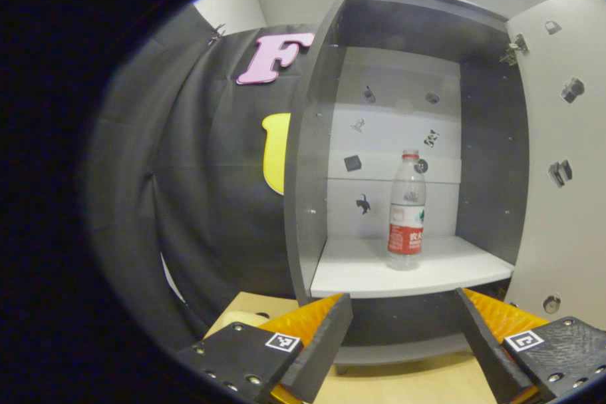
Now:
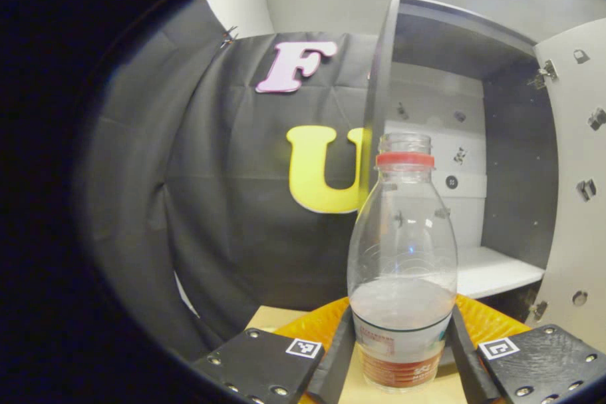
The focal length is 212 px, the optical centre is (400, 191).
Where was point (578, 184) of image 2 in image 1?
[551, 166]
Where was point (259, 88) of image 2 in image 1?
[239, 80]
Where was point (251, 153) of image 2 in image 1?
[229, 142]
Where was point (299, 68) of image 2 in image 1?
[277, 60]
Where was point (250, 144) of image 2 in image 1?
[229, 134]
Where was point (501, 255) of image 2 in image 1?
[473, 246]
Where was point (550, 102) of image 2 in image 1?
[521, 77]
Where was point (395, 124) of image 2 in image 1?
[360, 108]
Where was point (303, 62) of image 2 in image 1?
[281, 53]
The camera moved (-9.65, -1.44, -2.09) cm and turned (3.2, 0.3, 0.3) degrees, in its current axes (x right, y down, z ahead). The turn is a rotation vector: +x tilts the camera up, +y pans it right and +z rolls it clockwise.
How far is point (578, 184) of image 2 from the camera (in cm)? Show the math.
In image 1: (551, 166)
Lens distortion: too large to triangulate
Estimated depth ≈ 29.4 cm
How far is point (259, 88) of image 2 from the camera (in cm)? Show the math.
In image 1: (239, 80)
Lens distortion: too large to triangulate
Estimated depth ≈ 57.8 cm
